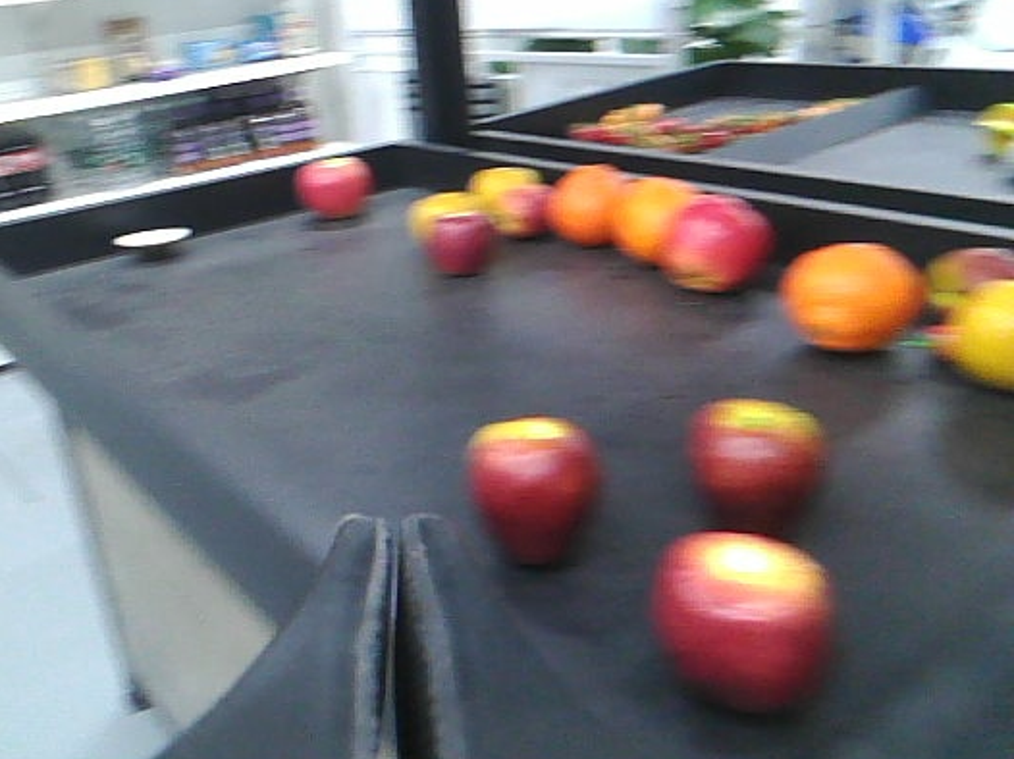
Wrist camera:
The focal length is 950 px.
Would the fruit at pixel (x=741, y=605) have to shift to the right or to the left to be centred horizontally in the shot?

left

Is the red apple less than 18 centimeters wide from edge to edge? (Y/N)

Y

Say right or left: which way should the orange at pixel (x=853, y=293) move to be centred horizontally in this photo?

left

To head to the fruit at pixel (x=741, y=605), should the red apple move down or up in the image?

down

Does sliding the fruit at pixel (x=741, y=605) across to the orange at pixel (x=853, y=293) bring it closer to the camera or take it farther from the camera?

farther

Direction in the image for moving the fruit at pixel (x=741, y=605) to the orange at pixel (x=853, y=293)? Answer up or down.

up

